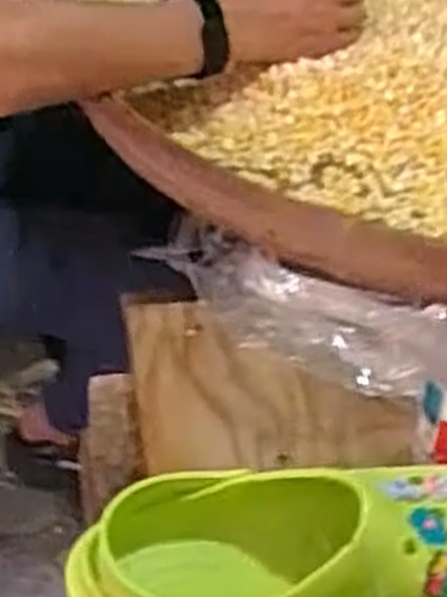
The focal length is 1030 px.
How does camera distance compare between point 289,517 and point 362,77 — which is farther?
point 362,77

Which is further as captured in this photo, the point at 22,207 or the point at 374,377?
the point at 22,207

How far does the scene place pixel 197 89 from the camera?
99.1cm

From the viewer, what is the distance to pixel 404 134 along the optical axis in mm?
936

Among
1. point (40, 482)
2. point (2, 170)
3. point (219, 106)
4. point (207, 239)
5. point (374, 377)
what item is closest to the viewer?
point (374, 377)

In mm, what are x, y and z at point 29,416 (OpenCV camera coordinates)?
(-303, 184, 1597)

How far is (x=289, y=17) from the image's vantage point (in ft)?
3.22

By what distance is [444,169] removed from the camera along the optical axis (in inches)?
35.45

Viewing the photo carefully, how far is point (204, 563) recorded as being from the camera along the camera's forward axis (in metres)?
0.59

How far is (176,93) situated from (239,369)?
0.35m

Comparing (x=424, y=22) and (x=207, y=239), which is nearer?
(x=207, y=239)

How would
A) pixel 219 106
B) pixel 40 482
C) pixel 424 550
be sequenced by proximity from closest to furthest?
pixel 424 550 → pixel 219 106 → pixel 40 482

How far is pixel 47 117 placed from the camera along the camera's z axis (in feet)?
3.75

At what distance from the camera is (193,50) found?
38.40 inches

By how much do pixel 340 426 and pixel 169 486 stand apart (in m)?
0.18

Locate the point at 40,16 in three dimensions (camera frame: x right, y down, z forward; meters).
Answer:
(-0.143, -0.218, 0.845)

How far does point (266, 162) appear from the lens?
0.93 meters

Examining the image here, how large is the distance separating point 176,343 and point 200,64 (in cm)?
32.0

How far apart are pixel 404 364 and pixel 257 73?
1.294 ft

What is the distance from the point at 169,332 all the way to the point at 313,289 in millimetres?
128

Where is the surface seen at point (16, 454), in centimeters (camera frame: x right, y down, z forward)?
(-32.3, 24.3, 158.5)

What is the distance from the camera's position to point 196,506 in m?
0.62

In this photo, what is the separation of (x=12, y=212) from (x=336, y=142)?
42.7 centimetres
